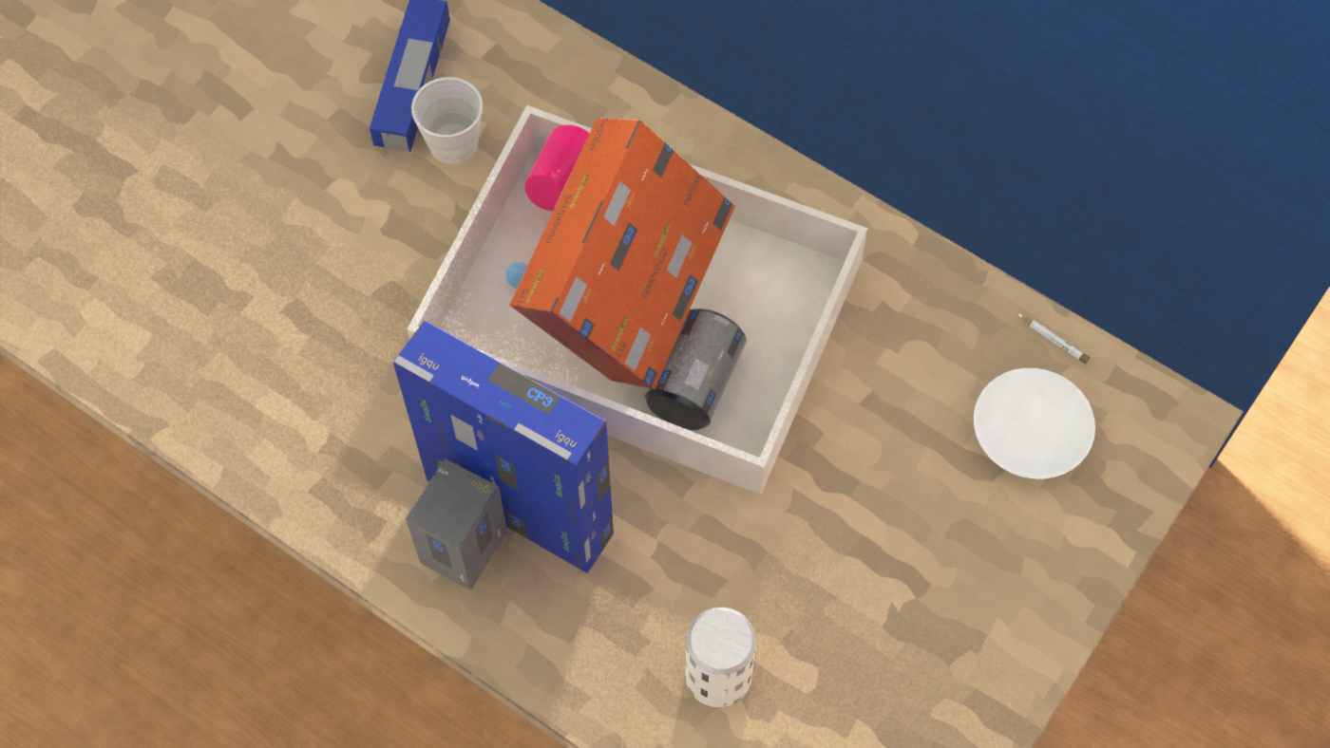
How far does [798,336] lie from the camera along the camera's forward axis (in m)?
2.131

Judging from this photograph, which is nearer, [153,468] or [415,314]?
[415,314]

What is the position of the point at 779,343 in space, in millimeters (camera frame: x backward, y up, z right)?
(-2128, 33, 123)

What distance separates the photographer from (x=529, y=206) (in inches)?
86.63

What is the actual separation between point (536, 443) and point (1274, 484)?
5.134 feet

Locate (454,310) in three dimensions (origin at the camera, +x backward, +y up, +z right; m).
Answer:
(-2.145, 0.069, -0.229)

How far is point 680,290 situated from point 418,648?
3.278 feet

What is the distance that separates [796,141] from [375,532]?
1.148 metres

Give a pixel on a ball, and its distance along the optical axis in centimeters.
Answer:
(515,273), 213.3 centimeters

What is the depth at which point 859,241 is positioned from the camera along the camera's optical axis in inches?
82.65

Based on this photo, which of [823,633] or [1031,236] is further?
[1031,236]

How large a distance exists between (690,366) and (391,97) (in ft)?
1.603

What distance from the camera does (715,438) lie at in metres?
2.080

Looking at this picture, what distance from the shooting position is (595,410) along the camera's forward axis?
6.688 ft

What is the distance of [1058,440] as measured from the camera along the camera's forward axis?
2078 millimetres

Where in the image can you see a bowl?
[1034, 423]

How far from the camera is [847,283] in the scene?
2.119 meters

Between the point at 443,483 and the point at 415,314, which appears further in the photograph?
the point at 415,314

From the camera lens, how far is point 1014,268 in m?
2.846
